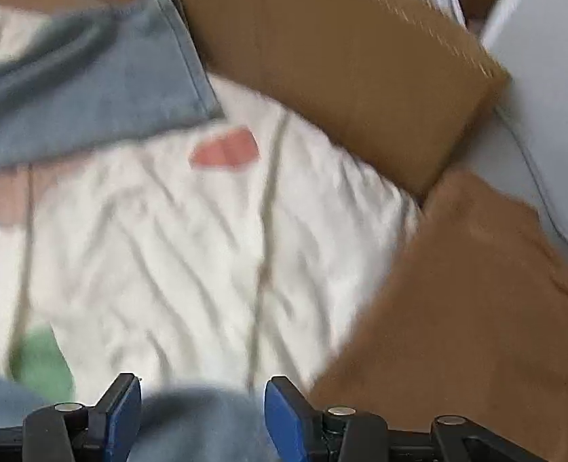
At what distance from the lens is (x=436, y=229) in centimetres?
38.3

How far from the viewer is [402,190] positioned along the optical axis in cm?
55.6

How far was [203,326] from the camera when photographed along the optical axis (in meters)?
0.422

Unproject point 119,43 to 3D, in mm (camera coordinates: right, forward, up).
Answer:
(-196, 572, 237)

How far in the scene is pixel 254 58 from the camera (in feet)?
1.851

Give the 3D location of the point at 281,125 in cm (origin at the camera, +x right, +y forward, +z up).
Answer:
(-0.1, 55.2, 11.7)

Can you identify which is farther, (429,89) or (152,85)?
(152,85)

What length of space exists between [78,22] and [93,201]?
0.240 metres

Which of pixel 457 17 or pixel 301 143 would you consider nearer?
pixel 457 17

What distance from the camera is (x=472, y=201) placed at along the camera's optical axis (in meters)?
0.412

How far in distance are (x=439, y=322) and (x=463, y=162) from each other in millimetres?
207

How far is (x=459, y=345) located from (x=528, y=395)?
0.275 ft

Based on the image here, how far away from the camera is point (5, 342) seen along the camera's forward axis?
371mm

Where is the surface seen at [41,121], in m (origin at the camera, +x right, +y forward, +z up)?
(-0.255, 0.486, 0.121)

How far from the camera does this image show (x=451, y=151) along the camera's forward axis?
47.5 cm

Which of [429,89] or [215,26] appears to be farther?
[215,26]

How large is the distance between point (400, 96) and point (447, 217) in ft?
0.462

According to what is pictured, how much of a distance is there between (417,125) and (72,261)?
35.2cm

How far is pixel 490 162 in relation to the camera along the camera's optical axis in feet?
1.566

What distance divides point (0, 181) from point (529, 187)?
535mm

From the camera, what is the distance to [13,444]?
76mm
